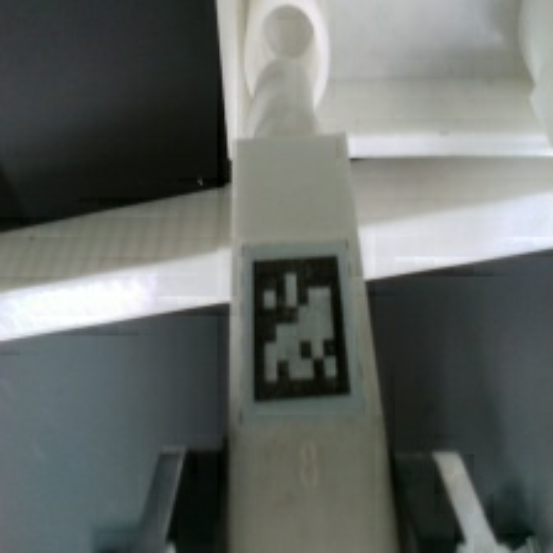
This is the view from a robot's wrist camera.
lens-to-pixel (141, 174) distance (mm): 209
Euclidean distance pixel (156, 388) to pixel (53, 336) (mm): 71
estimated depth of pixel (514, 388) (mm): 278
